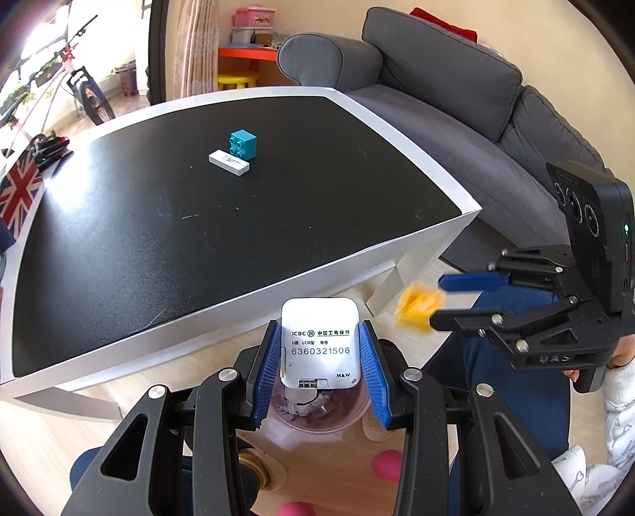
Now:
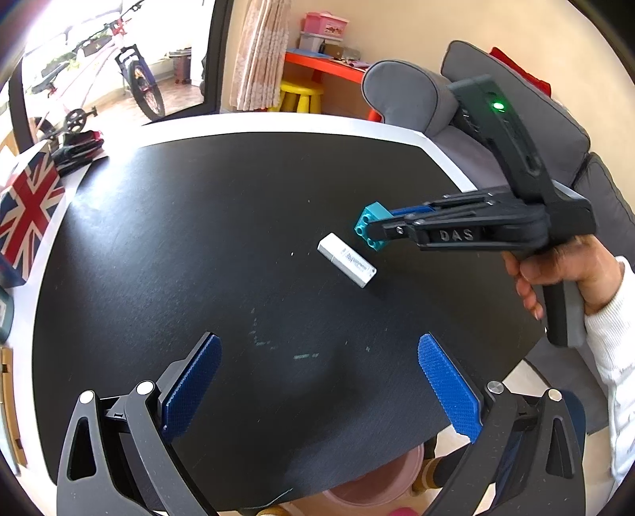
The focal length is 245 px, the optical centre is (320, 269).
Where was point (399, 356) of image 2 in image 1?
[265, 211]
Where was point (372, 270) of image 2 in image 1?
[246, 163]
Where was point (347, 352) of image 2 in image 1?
[220, 210]
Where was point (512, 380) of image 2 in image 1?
hidden
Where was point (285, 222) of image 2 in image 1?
[190, 152]
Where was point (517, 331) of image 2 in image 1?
[415, 205]
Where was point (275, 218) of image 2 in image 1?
[183, 152]
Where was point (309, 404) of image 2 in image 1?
[187, 244]
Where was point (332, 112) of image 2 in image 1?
hidden
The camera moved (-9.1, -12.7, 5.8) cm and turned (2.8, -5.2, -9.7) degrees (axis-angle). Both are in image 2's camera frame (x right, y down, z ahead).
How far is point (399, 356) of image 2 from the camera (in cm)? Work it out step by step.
In image 1: (265, 211)
Lens distortion: too large to triangulate
Depth ~ 18.9 cm
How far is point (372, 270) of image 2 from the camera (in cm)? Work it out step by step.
In image 1: (246, 163)
Lens distortion: too large to triangulate
Depth ~ 22.1 cm
